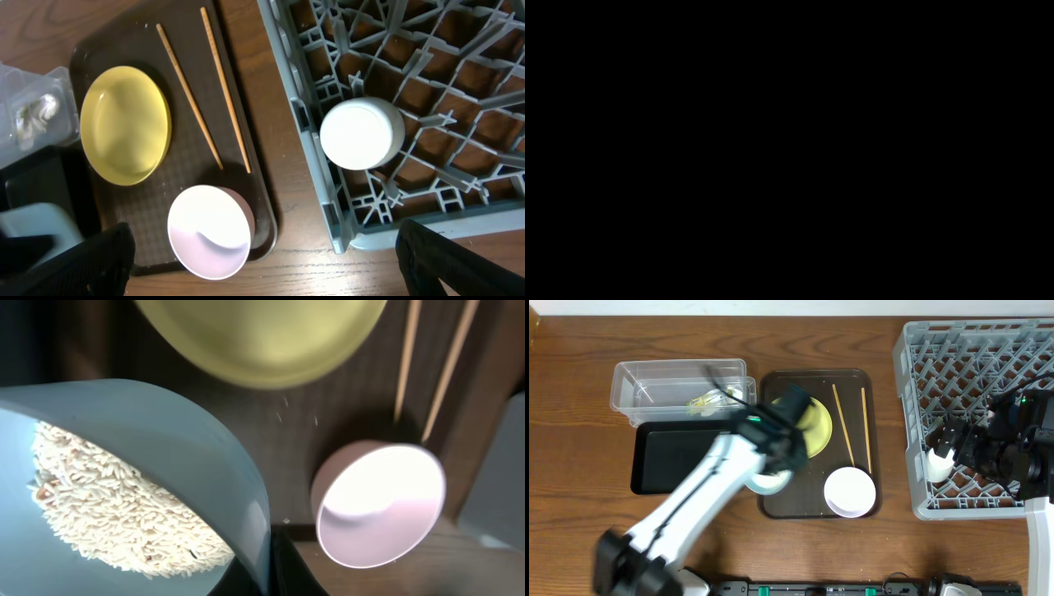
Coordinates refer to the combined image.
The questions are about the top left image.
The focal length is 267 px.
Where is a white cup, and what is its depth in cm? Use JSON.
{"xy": [360, 134], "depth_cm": 21.1}
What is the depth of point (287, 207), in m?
0.344
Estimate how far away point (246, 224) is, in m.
0.314
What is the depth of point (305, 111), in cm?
23.9
